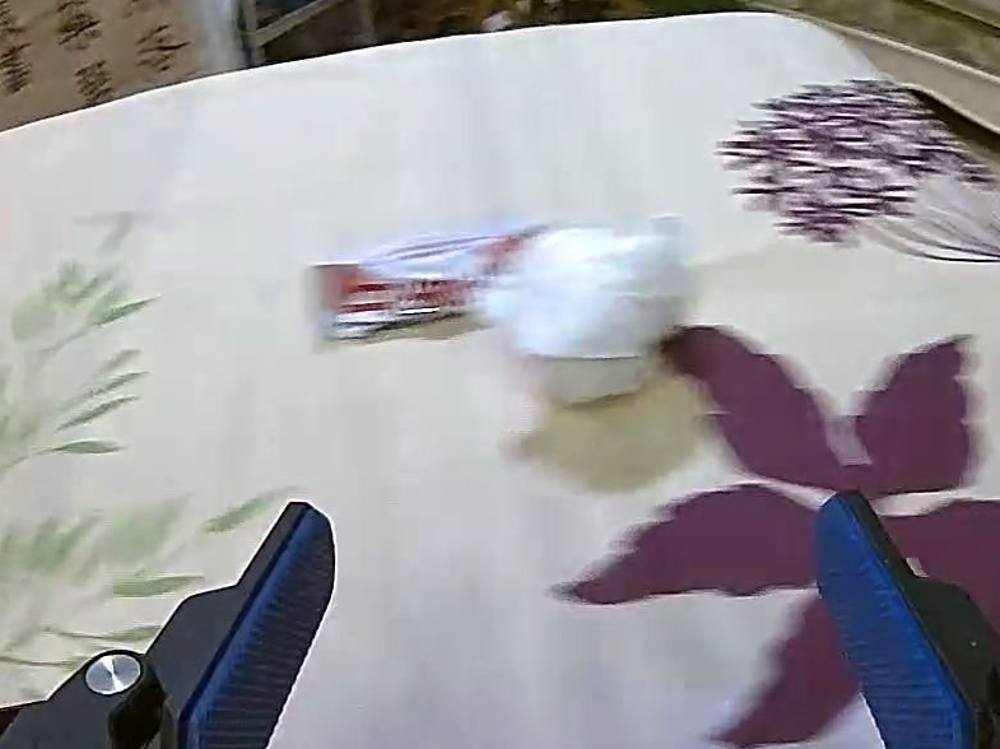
Before I do anything, I need to know how wide the white tissue is.
4.6 centimetres
Looking at this photo, what's the depth of the white tissue?
17.9 centimetres
